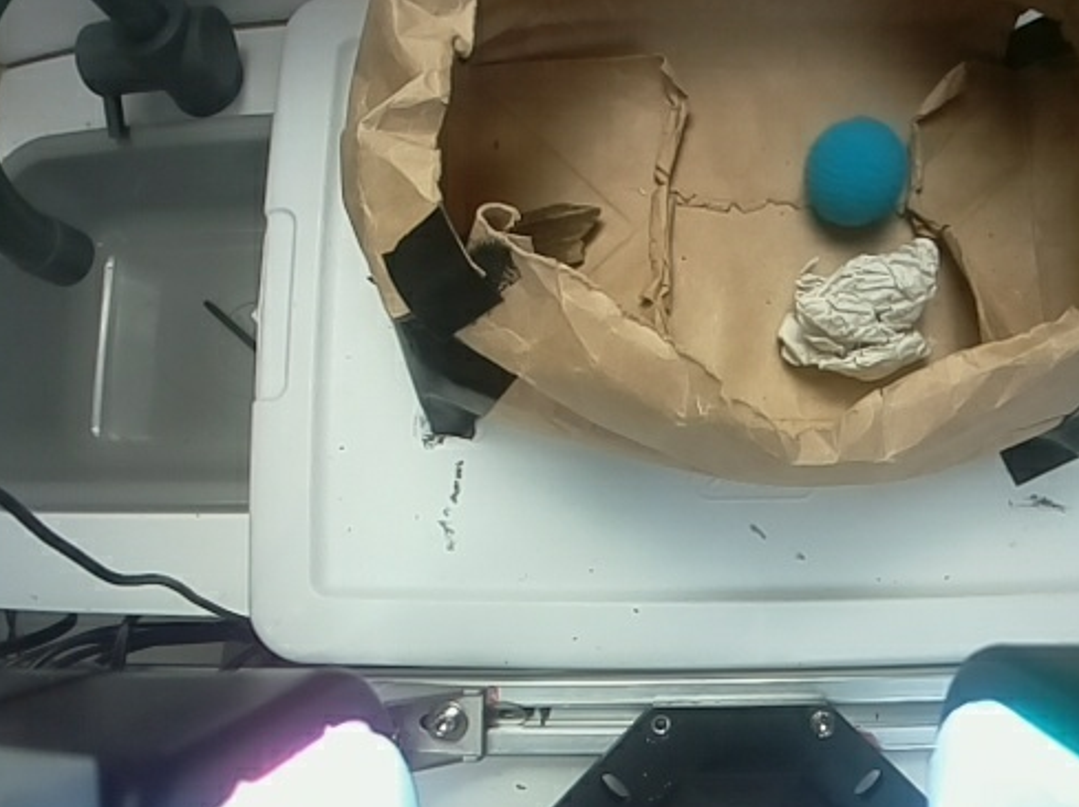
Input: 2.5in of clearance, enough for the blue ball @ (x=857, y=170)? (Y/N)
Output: Y
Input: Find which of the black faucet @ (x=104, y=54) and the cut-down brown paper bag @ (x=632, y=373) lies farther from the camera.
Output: I think the black faucet.
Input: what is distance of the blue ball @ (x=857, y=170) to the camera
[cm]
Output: Roughly 27.3cm from the viewpoint.
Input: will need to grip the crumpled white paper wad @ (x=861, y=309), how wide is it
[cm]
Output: Approximately 4.9cm.
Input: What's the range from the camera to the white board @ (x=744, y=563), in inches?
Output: Estimated at 11.2in.
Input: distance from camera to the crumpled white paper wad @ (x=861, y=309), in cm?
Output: Depth: 26.4cm.
